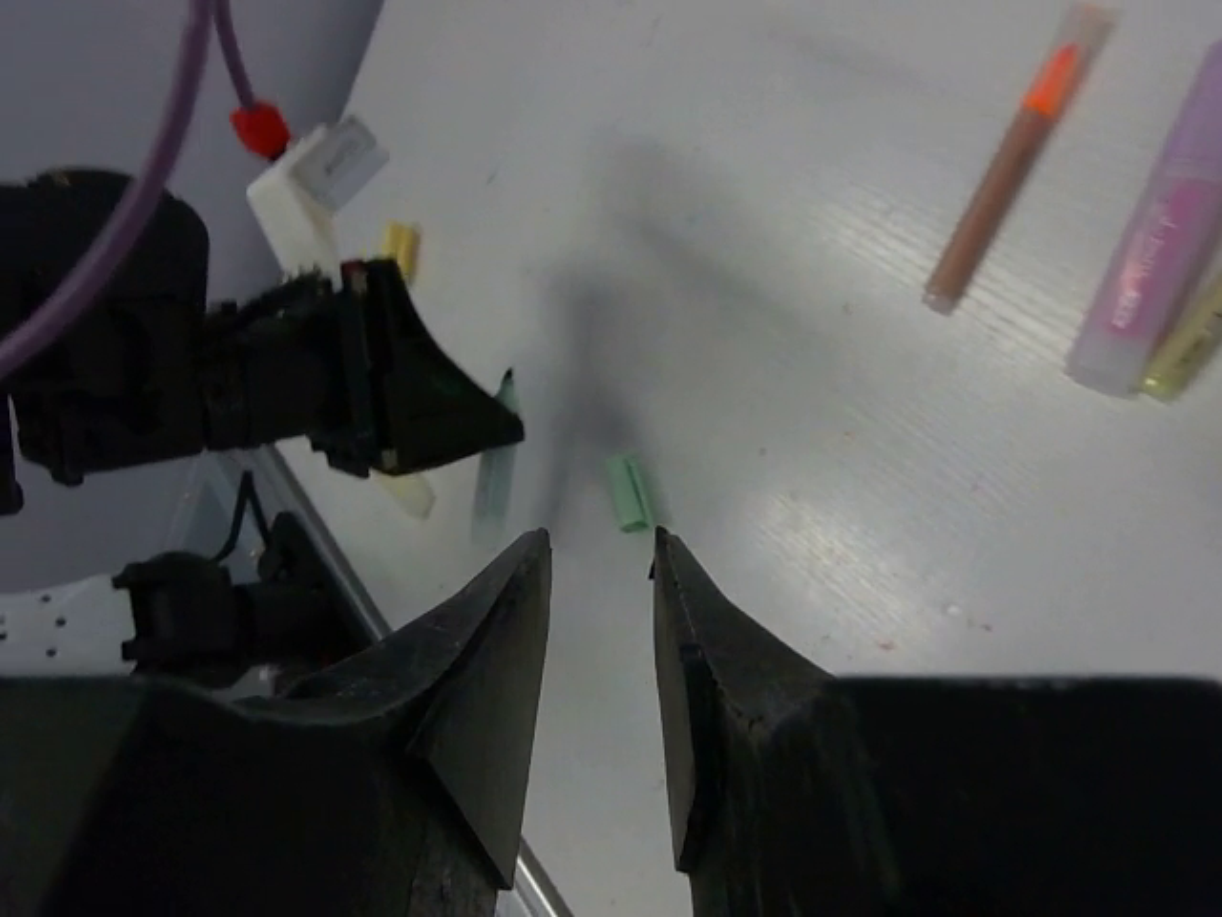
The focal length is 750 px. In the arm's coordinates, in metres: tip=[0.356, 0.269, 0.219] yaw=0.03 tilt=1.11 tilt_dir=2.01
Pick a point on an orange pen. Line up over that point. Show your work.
Orange pen: at (1083, 33)
Going straight down, the gripper lands at: (934, 532)
Error right in the image ~ 0.063 m
Error up in the image ~ 0.189 m
Image right, in the arm's axes = (cos(yaw), sin(yaw)) = (cos(0.03), sin(0.03)) = (1.000, 0.030)
Image up, in the arm's axes = (-sin(yaw), cos(yaw)) = (-0.030, 1.000)
Move = error right * image right + error up * image up = 0.063 * (1.000, 0.030) + 0.189 * (-0.030, 1.000) = (0.057, 0.191) m
New position = tip + move = (0.356, 0.269) + (0.057, 0.191) = (0.413, 0.460) m
Distance to move = sqrt(0.057**2 + 0.191**2) = 0.199 m
Lined up to begin with (within 0.02 m)? 0.199 >= 0.02, so no
